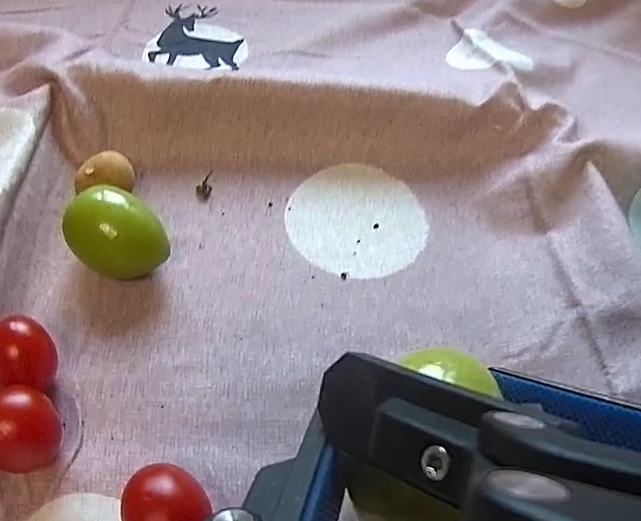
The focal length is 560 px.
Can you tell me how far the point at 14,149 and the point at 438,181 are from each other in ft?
0.687

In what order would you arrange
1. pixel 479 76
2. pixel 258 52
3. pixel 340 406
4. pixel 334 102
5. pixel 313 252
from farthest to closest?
pixel 258 52 → pixel 479 76 → pixel 334 102 → pixel 313 252 → pixel 340 406

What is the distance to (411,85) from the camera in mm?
281

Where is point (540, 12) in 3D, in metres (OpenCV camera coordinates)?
(0.185, -0.225, 0.431)

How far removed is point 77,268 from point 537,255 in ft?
0.677

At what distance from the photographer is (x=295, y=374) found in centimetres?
20.3

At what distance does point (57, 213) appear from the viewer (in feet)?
0.759

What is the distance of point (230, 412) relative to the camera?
190 mm

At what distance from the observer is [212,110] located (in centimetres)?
26.5

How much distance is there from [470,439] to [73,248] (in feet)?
0.586

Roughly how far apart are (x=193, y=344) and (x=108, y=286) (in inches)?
1.82

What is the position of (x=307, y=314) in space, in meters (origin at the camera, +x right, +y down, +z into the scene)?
(-0.005, 0.021, 0.221)

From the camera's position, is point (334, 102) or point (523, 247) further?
point (334, 102)

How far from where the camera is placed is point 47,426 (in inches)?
6.23

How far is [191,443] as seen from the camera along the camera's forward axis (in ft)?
0.591

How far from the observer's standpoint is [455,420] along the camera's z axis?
0.082 metres

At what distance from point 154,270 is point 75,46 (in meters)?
0.158

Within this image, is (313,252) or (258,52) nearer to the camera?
(313,252)

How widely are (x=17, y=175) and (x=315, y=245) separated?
137 millimetres

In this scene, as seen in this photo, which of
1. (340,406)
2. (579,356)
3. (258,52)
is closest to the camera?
(340,406)

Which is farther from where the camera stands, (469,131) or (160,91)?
(469,131)

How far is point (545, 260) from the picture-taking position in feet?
0.796

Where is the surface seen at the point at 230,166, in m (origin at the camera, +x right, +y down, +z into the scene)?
(-0.045, -0.046, 0.269)
